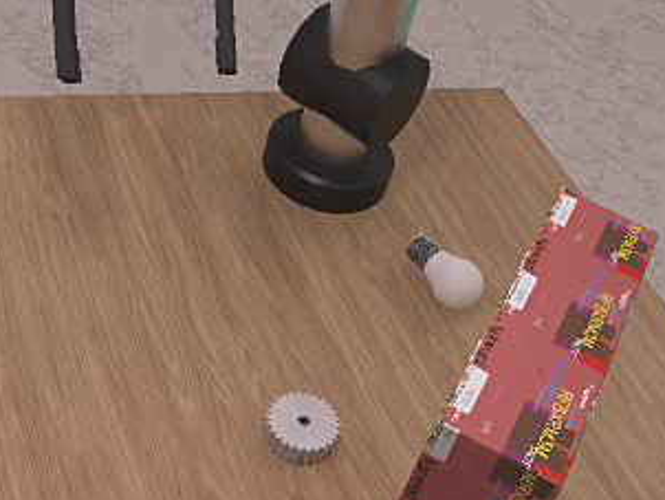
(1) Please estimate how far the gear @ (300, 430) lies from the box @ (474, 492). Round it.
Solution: 34 cm
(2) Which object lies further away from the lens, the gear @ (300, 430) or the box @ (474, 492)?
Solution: The gear
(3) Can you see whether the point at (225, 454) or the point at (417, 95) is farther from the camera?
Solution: The point at (417, 95)
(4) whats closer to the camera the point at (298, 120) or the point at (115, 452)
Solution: The point at (115, 452)
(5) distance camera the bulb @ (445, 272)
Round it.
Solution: 94 cm
